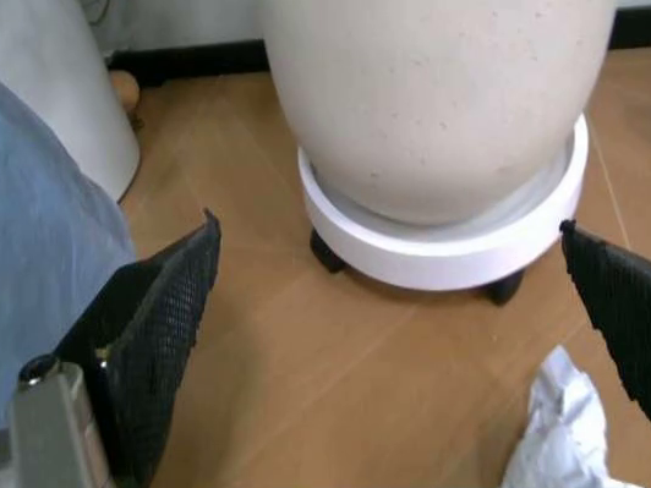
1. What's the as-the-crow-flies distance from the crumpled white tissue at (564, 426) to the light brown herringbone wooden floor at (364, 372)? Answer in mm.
Just about 227 mm.
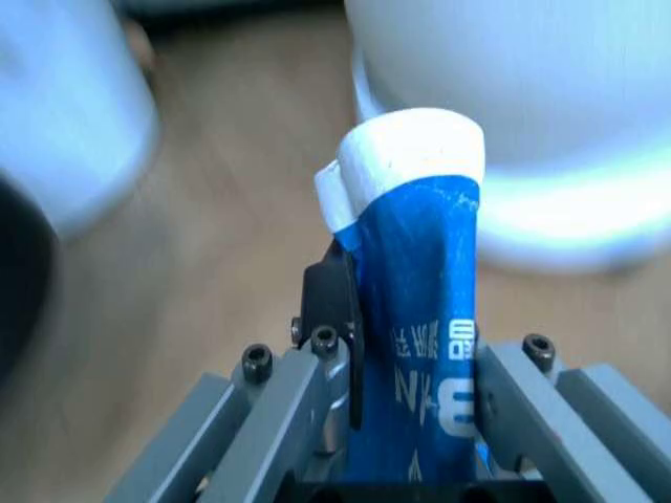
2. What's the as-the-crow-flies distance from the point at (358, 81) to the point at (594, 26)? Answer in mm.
Just about 255 mm.
